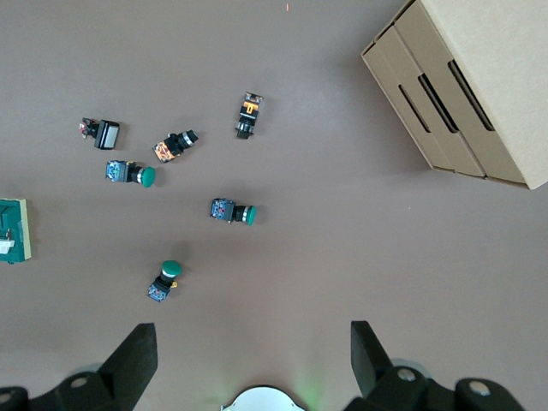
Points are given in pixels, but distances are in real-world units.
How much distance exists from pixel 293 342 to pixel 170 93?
53.4 cm

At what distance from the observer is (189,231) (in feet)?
2.08

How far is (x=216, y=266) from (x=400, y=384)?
573mm

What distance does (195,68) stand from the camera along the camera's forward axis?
573mm

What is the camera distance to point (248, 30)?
558mm

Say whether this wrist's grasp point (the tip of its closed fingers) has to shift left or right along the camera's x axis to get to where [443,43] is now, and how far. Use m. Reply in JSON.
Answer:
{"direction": "right", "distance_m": 0.180}

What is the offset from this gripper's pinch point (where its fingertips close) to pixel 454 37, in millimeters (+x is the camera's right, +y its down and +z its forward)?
(188, -228, 162)

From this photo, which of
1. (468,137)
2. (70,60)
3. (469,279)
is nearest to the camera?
(468,137)

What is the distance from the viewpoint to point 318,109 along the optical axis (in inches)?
22.91

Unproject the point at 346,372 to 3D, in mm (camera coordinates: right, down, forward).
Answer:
(147, 347, 688)

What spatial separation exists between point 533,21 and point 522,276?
1.633 ft

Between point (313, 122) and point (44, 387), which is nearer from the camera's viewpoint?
point (313, 122)

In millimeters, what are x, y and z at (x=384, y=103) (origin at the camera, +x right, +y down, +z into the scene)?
(189, -181, 577)

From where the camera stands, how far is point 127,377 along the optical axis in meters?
0.12

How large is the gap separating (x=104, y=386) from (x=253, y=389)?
2.220 ft

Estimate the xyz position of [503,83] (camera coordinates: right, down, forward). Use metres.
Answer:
(0.231, -0.126, 0.334)

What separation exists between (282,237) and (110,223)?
1.091 ft

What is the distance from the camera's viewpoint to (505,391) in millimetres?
96

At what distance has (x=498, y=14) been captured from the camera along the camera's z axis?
0.32 metres

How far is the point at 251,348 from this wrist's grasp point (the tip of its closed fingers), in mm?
569

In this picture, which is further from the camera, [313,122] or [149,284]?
[149,284]

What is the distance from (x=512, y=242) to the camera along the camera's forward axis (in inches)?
24.49

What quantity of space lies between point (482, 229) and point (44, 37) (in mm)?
859

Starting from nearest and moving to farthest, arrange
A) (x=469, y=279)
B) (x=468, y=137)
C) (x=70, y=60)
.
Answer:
1. (x=468, y=137)
2. (x=70, y=60)
3. (x=469, y=279)

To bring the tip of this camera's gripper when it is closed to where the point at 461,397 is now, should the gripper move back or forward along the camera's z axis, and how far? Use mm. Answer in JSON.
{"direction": "back", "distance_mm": 70}

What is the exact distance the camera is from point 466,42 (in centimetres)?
32.7
